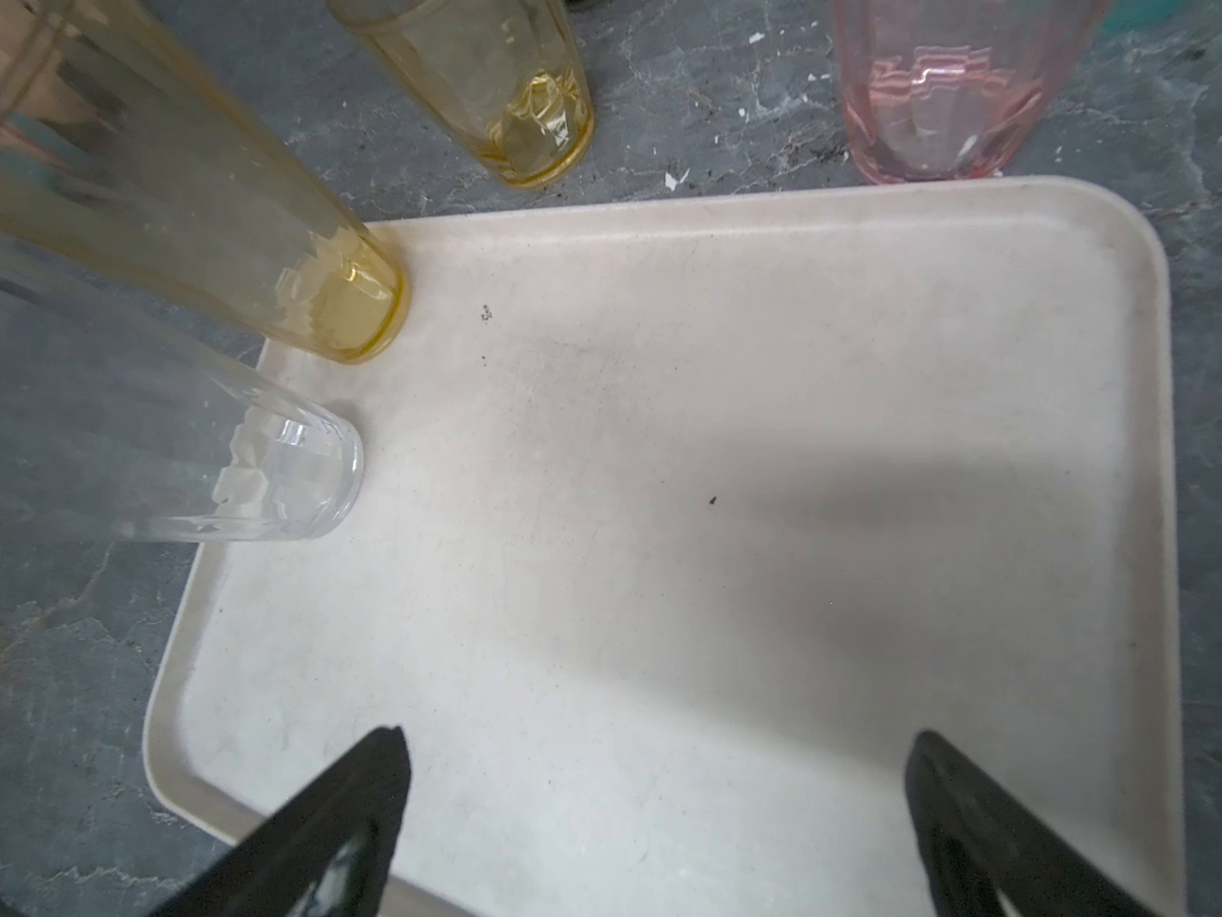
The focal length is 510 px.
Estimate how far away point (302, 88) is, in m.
0.348
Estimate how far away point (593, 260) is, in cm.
23.4
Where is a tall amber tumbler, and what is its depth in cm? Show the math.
Position in the image: (114, 160)
Edges: (130, 279), (212, 78)
Size in pixels = sqrt((212 - 130)**2 + (279 - 78)**2) = 217 px
Physical size ~ 7.0 cm
Depth = focal length * physical size / size in pixels = 510 * 7.0 / 217 = 16.5 cm
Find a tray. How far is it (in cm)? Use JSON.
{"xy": [761, 513], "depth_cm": 18.5}
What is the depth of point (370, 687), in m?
0.218
